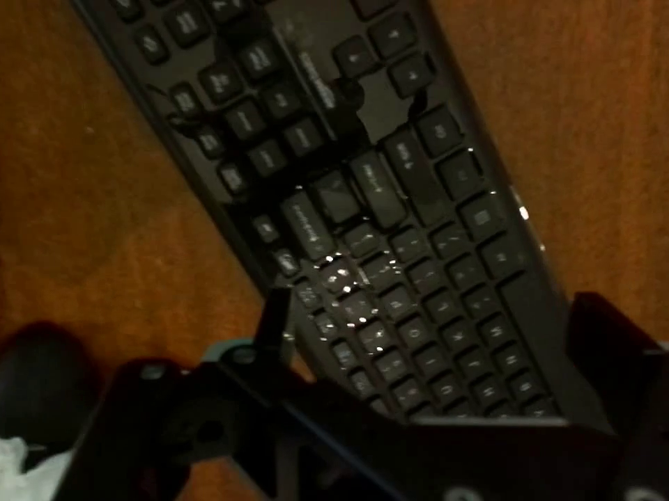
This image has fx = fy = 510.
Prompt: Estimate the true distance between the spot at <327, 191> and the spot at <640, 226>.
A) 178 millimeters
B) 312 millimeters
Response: A

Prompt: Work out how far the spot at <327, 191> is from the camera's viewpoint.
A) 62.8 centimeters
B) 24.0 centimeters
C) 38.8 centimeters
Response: B

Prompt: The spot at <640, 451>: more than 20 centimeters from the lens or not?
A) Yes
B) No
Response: B

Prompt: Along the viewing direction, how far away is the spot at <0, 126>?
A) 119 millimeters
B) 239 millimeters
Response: B

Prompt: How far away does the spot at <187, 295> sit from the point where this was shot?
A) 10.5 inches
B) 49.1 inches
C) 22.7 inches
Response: A

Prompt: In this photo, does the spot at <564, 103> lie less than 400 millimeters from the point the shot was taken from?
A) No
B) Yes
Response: B

